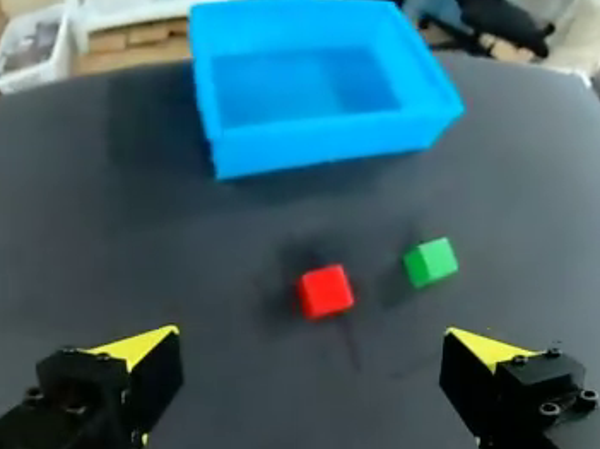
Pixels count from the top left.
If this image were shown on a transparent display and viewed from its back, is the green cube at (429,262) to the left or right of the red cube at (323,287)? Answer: Left
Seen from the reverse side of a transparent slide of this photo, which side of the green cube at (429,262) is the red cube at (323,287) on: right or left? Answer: Right
